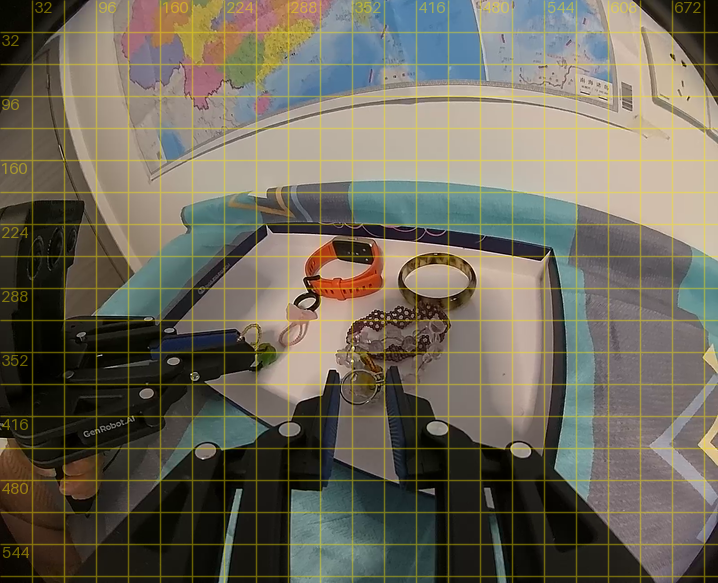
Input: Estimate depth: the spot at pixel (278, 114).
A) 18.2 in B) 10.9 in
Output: B
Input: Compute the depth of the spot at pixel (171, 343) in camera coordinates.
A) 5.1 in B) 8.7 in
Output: A
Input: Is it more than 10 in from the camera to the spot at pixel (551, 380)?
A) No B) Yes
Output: A
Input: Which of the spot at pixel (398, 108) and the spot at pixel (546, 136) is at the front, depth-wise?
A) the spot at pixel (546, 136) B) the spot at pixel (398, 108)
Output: A
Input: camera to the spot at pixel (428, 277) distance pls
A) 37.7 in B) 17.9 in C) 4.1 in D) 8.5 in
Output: D
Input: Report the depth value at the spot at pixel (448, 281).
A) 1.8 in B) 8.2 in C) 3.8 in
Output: B
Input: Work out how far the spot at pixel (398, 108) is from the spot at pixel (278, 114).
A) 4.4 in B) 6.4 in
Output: B
